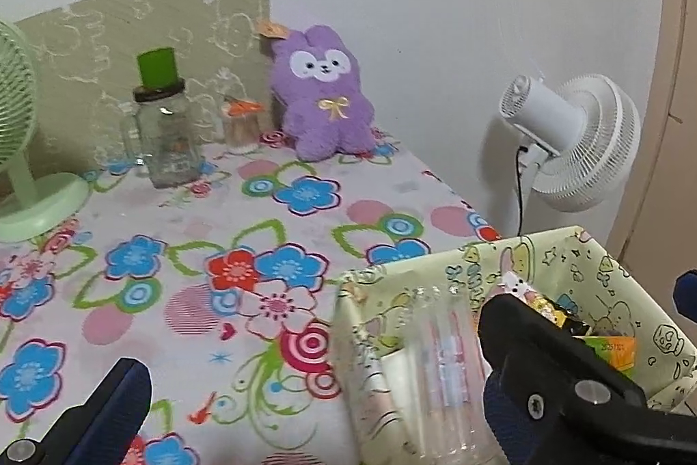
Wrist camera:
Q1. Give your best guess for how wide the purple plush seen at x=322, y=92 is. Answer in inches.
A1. 4.8

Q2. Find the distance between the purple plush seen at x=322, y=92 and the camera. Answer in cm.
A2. 56.5

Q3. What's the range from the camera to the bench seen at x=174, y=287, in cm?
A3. 39.0

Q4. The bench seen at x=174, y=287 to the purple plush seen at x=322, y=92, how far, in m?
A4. 0.342

